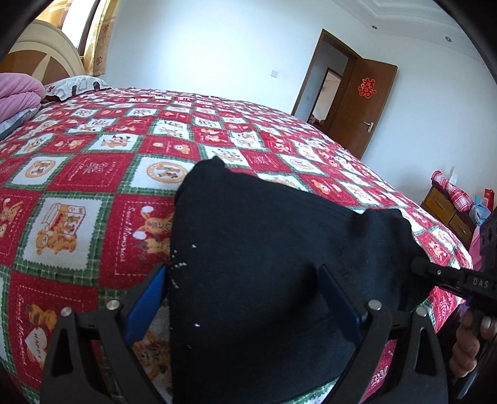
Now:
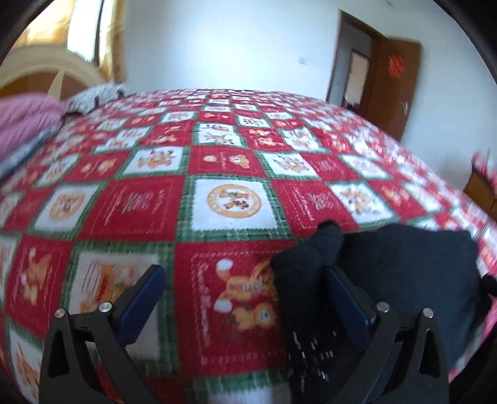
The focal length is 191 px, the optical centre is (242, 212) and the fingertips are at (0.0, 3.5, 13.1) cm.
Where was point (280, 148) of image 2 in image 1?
[222, 144]
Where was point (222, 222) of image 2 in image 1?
[154, 184]
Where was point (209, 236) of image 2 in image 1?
[141, 191]
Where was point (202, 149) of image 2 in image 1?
[154, 138]
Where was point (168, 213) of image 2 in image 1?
[116, 175]
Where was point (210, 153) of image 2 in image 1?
[160, 141]
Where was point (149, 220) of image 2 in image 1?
[101, 178]
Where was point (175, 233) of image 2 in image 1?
[117, 188]
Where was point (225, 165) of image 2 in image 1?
[169, 150]
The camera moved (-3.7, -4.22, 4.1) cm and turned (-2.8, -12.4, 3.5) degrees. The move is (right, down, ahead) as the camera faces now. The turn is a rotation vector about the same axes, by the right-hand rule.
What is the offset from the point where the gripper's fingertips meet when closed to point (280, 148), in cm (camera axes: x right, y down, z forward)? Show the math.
Same point in image 1: (222, 144)
Lens distortion: too large to triangulate
Depth ~ 31.5 cm
Right of the camera ~ 6.5 cm
Down from the camera ~ -11.1 cm
From the fingertips = (right, down, depth) - fingertips = (6.5, -11.1, 31.5) - (0.0, 3.5, 13.1) = (6.5, -14.6, 18.4) cm
Is that point where the fingertips would close? no
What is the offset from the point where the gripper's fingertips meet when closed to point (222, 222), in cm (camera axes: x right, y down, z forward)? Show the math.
Same point in image 1: (154, 184)
Lens distortion: small
Without the rotation = (154, 184) rotated by (2.8, 12.4, -3.5) degrees = (198, 181)
Disparity in y = 181 - 222 = -41 px
Pixels from centre = 181 - 212 = -31 px
Depth = (focal length * move down - pixels from centre * move ahead) / disparity = (191 * (-4.22) - (-31) * 4.1) / (-41) = (-806.02 - (-127.1)) / (-41) = -678.92 / (-41) = 16.6 cm
Right of the camera = (x - centre x) * depth / focal length = (222 - 242) * 16.6 / 191 = -1.7 cm
Down from the camera = (y - centre y) * depth / focal length = (222 - 212) * 16.6 / 191 = 0.9 cm
From the fingertips = (right, down, depth) - fingertips = (-1.7, 0.9, 16.6) - (0.0, 3.5, 13.1) = (-1.7, -2.6, 3.5) cm
Is that point where the fingertips would close? no
